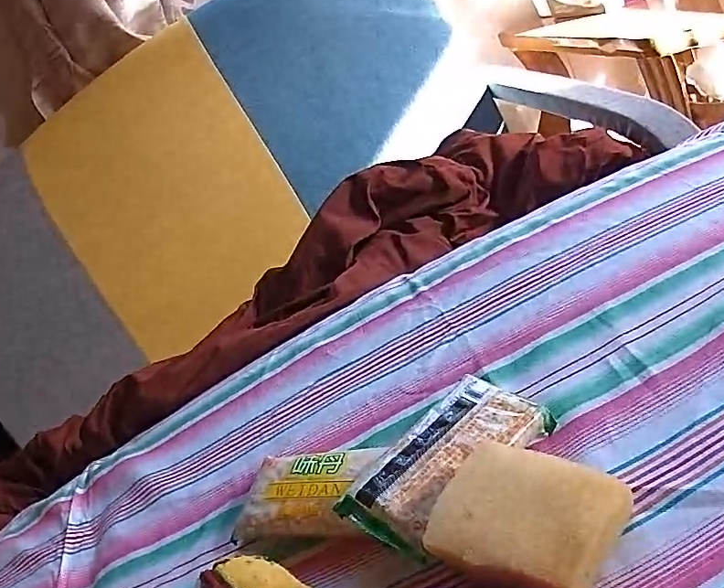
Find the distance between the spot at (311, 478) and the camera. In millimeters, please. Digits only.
285

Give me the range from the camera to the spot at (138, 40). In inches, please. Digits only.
36.8

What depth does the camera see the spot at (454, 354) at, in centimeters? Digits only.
34.7

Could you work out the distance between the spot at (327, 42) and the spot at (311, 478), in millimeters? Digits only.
795

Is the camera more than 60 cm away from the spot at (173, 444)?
Nope.

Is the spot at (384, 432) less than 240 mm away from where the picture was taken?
Nope.

